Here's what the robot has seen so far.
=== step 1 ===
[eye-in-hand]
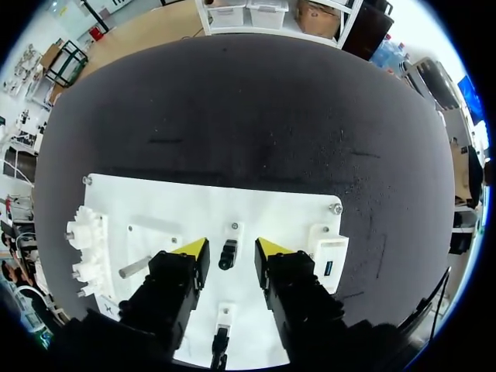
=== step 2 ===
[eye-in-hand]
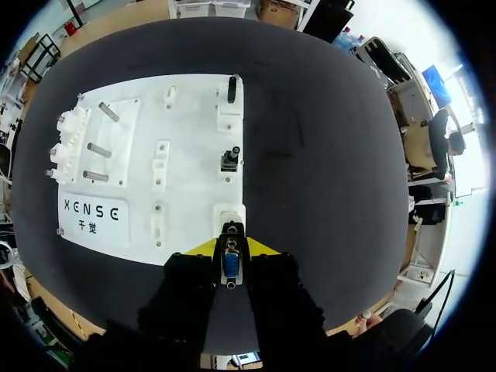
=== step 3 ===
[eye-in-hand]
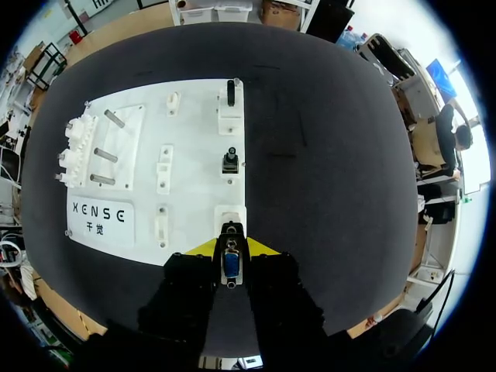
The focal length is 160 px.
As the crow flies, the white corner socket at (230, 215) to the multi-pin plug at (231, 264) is 50 mm.
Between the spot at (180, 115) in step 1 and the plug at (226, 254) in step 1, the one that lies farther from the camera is the spot at (180, 115) in step 1.
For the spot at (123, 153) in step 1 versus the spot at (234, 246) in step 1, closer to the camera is the spot at (234, 246) in step 1.
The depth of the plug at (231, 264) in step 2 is 100 mm.
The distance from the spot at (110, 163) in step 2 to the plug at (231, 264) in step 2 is 181 mm.
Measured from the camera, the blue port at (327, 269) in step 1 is 99 mm away.
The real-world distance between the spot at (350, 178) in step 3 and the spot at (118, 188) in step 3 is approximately 325 mm.
